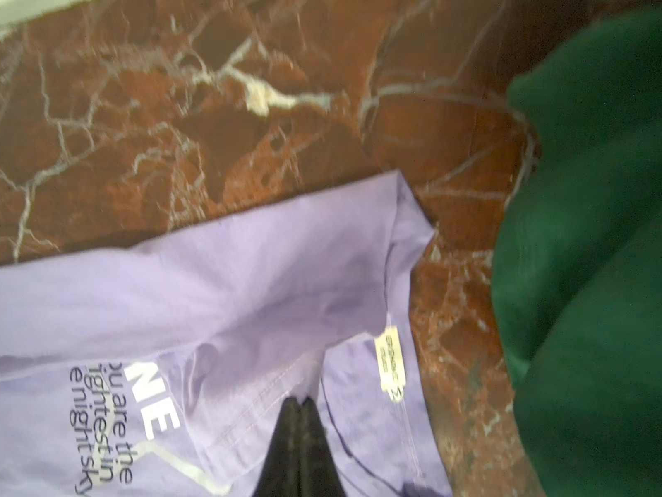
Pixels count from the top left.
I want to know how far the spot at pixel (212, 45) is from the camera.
20.3 centimetres.

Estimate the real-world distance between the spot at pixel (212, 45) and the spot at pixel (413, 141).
16.3 centimetres.

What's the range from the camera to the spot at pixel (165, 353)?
21.3 centimetres.

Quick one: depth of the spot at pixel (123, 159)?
21.3 centimetres.

